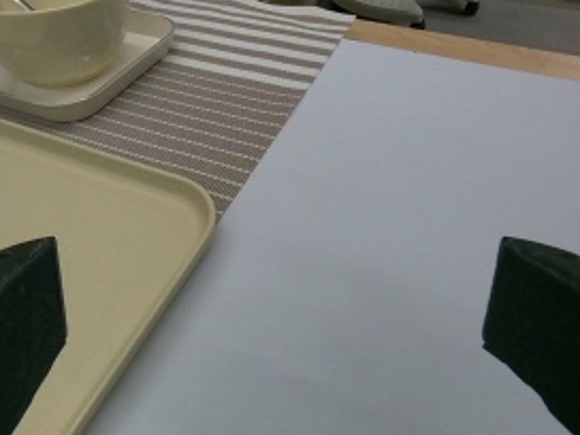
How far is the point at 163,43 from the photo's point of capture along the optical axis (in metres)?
0.359

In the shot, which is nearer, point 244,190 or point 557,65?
point 244,190

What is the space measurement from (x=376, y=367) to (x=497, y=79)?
0.883 feet

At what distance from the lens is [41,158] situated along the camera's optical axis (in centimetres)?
26.7

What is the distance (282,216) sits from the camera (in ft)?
0.828

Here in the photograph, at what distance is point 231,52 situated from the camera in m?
0.380

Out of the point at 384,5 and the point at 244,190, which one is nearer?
the point at 244,190

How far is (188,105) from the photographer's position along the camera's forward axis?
32.1 cm

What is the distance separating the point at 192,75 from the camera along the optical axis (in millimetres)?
351

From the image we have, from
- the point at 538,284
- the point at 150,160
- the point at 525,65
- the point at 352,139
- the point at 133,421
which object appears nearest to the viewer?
the point at 538,284

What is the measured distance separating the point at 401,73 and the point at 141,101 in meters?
0.198

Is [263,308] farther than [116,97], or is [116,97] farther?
[116,97]

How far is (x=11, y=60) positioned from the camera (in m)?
0.293

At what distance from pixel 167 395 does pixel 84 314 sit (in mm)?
54

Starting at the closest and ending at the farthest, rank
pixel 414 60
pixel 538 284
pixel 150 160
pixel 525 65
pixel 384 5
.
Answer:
pixel 538 284 < pixel 150 160 < pixel 414 60 < pixel 525 65 < pixel 384 5

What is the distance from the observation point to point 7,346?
0.211ft

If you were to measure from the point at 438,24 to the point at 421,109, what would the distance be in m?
1.751

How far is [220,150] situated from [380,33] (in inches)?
8.94

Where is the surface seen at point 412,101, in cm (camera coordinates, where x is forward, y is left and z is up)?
(34.2, -8.5, 8.2)

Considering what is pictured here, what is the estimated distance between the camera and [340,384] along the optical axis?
18.8 cm

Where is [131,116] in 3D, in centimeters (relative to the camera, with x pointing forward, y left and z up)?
(30.9, 10.9, 7.0)

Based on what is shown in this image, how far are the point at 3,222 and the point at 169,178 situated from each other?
0.301 feet

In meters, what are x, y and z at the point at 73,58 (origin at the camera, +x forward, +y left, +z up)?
(0.299, 0.147, 0.108)
